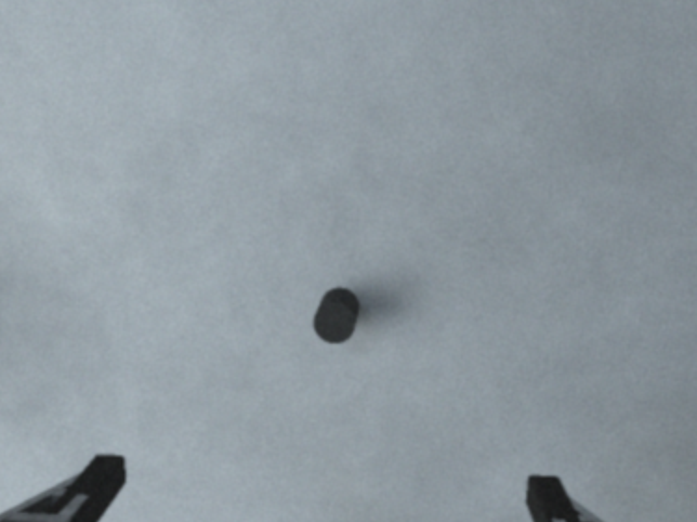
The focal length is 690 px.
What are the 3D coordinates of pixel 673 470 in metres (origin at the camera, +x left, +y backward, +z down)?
(-0.125, -0.266, 0.081)

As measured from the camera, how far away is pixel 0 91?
255 mm

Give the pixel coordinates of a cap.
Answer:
(337, 316)

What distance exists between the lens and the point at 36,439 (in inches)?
11.13

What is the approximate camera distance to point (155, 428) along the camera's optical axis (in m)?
0.278

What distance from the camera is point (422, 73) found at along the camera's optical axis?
243 millimetres

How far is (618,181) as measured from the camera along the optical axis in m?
0.245

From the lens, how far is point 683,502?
0.268m

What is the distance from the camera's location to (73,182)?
0.260m

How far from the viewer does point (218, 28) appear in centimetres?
24.4

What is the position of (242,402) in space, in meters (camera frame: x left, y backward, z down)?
(0.042, -0.273, 0.056)
